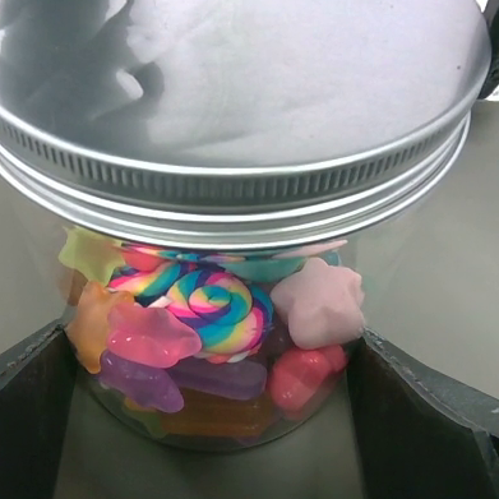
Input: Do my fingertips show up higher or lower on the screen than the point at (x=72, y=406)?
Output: Higher
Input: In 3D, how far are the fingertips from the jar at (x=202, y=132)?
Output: 0.088 m
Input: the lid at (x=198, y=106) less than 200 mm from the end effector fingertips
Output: Yes
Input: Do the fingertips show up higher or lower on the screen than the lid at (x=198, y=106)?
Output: Lower
